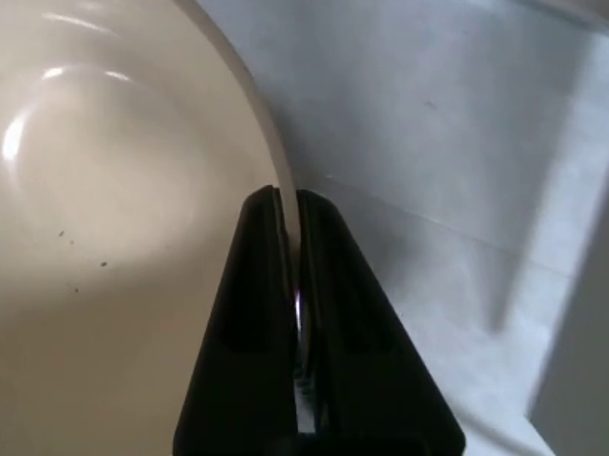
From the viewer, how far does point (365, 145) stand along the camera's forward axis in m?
0.61

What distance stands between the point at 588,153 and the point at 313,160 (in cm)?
33.1

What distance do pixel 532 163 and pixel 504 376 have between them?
0.28m

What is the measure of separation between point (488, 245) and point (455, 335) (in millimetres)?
126

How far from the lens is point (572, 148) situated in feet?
2.02

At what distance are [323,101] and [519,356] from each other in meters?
0.42

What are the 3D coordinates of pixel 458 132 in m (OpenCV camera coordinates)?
(0.187, -0.117, 0.612)

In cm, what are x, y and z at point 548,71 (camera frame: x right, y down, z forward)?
(28.8, -18.6, 59.9)

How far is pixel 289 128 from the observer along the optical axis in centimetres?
61.2

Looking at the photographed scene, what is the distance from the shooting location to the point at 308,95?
60.1 centimetres

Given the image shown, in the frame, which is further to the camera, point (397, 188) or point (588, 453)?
point (397, 188)

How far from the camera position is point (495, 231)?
634 mm

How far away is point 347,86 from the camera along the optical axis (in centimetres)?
60.0

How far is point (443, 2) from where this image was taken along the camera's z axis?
22.90 inches

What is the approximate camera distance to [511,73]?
0.60 m
